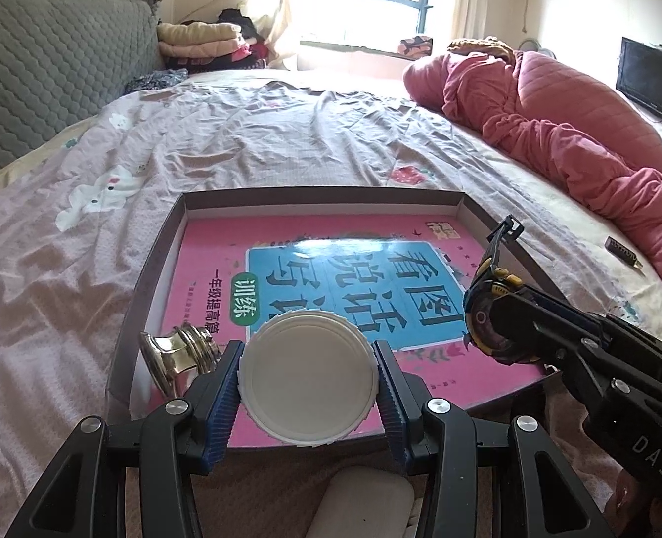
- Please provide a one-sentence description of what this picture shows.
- A black gripper holds a round white lid above a shallow tray on a bed, with a pink and blue book bearing Chinese characters and a shiny metallic object inside the tray.
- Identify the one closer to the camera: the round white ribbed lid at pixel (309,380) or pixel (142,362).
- The round white ribbed lid at pixel (309,380).
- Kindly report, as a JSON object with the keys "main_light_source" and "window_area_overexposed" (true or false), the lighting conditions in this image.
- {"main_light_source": "daylight from the window", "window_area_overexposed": true}
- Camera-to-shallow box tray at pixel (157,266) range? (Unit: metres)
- About 0.192 m.
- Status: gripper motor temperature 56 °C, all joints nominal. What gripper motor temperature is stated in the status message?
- The stated gripper motor temperature is 56 °C.
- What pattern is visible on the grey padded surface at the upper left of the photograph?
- It has a quilted pattern of stitched lines.
